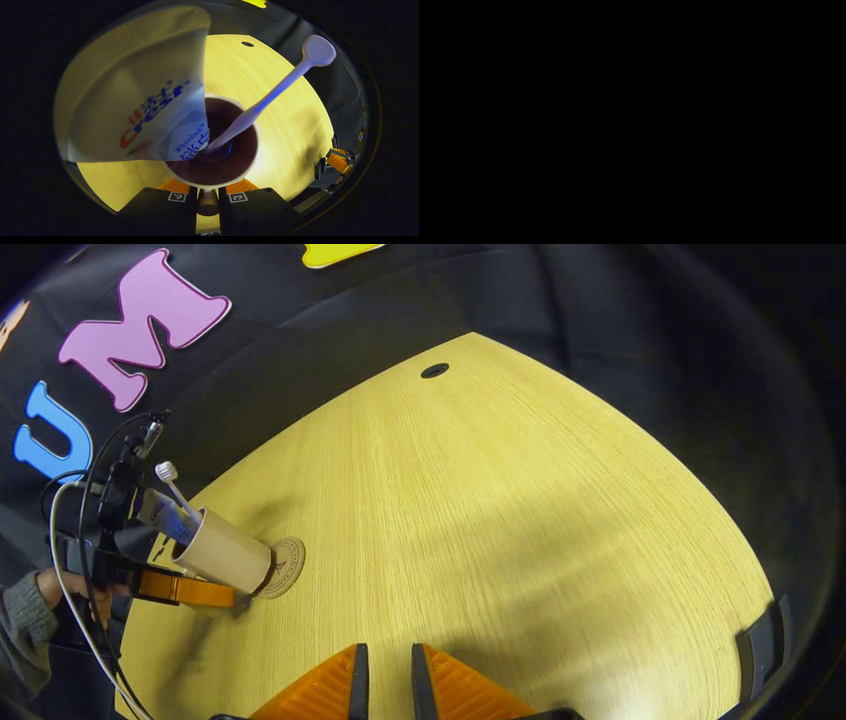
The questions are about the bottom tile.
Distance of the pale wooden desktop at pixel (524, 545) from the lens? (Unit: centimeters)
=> Around 20.6 cm
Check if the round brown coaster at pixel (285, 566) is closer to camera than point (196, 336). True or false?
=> True
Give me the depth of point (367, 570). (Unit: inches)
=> Around 10.0 in
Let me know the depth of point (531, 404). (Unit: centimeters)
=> Around 31.3 cm
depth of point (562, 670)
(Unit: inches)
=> Around 5.2 in
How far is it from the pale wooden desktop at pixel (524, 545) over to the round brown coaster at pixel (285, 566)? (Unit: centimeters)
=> Around 25.1 cm
